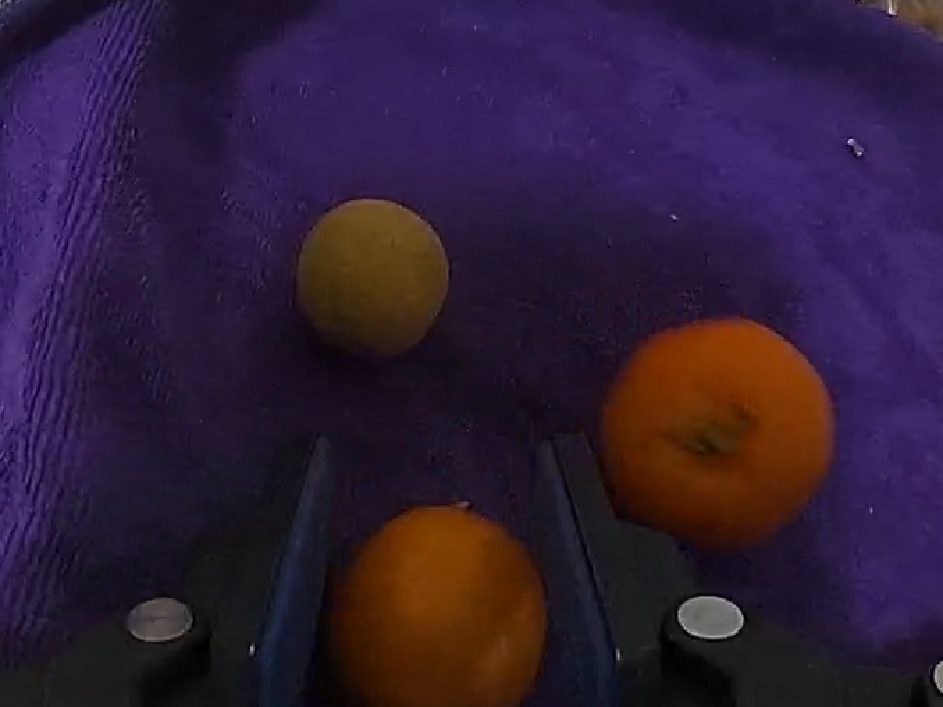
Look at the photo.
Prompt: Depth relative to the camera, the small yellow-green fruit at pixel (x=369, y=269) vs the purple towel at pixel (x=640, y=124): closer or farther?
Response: closer

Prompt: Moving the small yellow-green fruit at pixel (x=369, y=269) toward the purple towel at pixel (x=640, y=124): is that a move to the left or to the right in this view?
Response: right

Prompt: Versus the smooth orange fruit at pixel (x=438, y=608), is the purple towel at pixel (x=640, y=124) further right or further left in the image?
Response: right

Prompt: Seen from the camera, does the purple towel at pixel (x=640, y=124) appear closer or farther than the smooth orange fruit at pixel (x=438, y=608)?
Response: farther

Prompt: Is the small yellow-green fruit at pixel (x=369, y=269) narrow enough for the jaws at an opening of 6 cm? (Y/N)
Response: Y

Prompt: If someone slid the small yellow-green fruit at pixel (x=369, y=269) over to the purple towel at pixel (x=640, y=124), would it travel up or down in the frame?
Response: up

